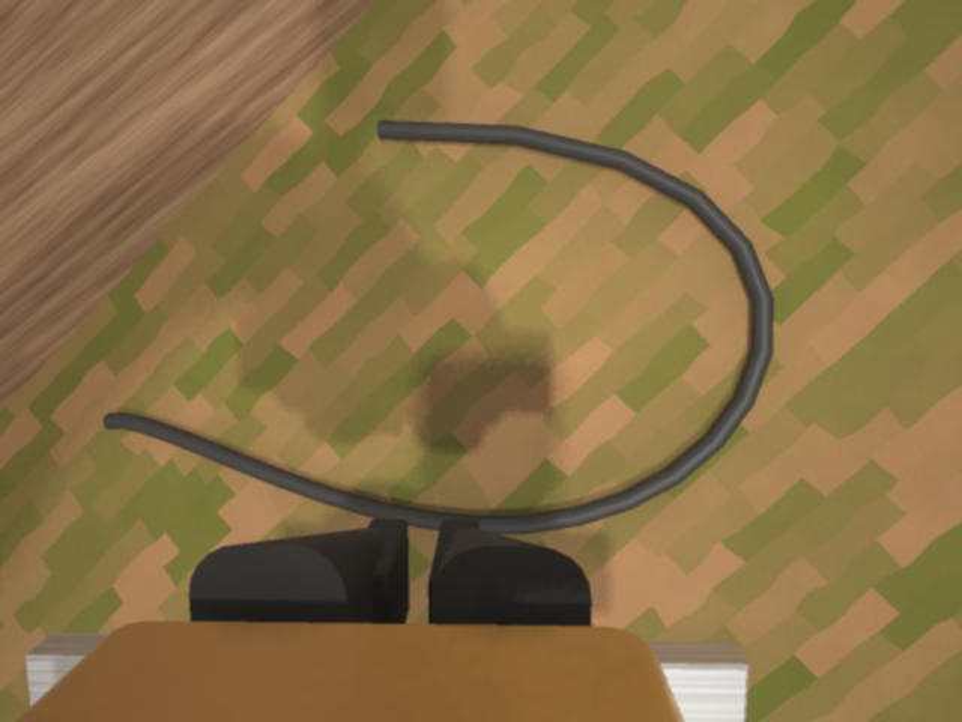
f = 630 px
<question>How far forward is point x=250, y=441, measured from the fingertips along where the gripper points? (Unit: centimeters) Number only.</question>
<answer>8.7</answer>
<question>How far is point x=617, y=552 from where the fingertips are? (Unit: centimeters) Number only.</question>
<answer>8.3</answer>
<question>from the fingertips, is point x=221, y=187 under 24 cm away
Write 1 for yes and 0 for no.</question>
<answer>1</answer>
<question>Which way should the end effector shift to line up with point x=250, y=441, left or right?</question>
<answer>left</answer>
